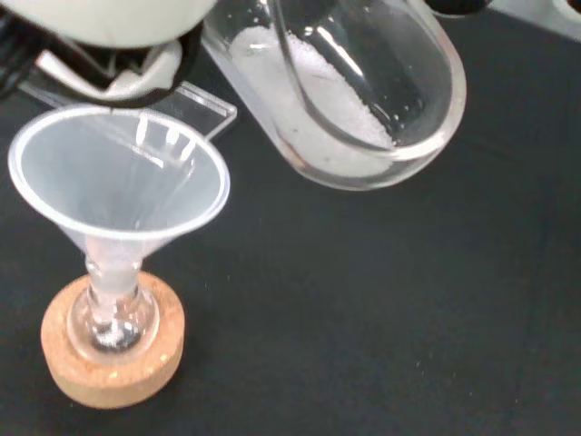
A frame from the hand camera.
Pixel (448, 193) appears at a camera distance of 497 millimetres.
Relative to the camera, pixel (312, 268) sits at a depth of 414 millimetres.
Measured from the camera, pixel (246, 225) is 432 millimetres away.
